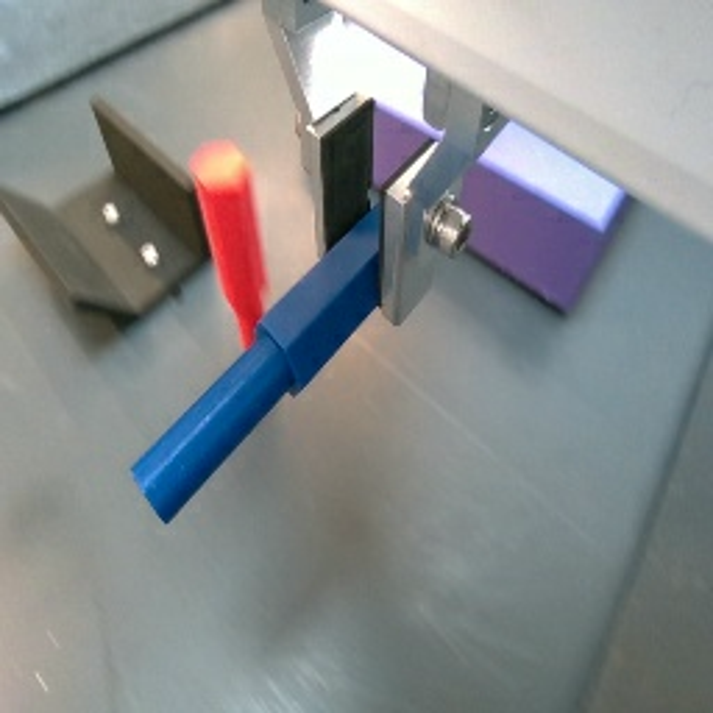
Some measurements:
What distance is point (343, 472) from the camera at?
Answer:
22cm.
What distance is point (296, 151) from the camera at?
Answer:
36cm.
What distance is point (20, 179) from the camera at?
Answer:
35cm.
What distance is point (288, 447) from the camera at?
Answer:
23cm.
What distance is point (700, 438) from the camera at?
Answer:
21cm.
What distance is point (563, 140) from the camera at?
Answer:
6cm.
